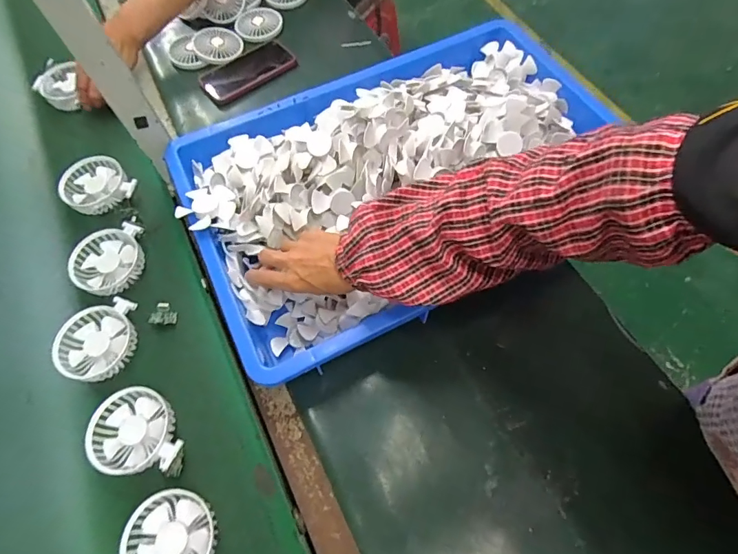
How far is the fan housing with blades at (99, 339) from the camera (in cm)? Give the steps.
Edges: (53, 341), (138, 341)
True size ≈ 10.4 cm
Size in pixels = 138 - 53 = 85 px
Focal length ≈ 440 px
Distance from the camera = focal length × true size / size in pixels = 440 × 10.4 / 85 = 53.8 cm
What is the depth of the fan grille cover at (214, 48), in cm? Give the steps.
Edges: (192, 46), (244, 46)
True size ≈ 9.3 cm
Size in pixels = 244 - 192 = 52 px
Distance from the camera = focal length × true size / size in pixels = 440 × 9.3 / 52 = 78.7 cm
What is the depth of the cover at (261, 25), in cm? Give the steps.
Edges: (234, 25), (283, 25)
True size ≈ 9.3 cm
Size in pixels = 283 - 234 = 49 px
Distance from the camera = focal length × true size / size in pixels = 440 × 9.3 / 49 = 83.5 cm
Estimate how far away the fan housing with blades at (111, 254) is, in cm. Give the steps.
Edges: (68, 260), (145, 260)
True size ≈ 10.5 cm
Size in pixels = 145 - 68 = 77 px
Distance from the camera = focal length × true size / size in pixels = 440 × 10.5 / 77 = 60.0 cm
